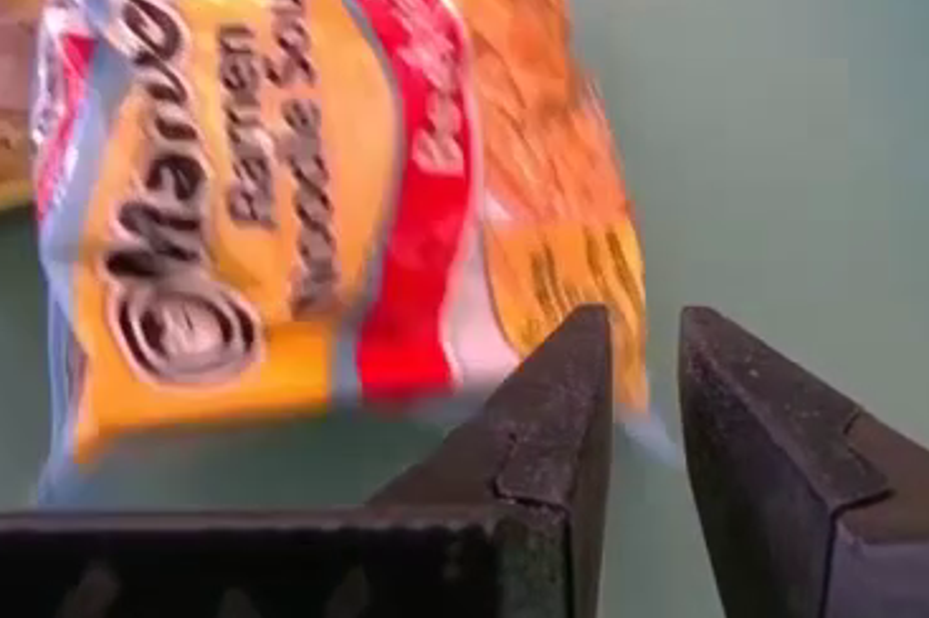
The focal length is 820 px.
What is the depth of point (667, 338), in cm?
19.3
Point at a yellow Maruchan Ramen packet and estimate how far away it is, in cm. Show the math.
Position in the image: (337, 211)
Opposite edges: (36, 121), (577, 65)
Apparent span = √((577 - 36)² + (121 - 65)²) = 544 px
True span ≈ 10.0 cm
Depth = focal length × true span / apparent span = 820 × 10.0 / 544 = 15.1 cm
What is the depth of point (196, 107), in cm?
13.3
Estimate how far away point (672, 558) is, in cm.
17.4
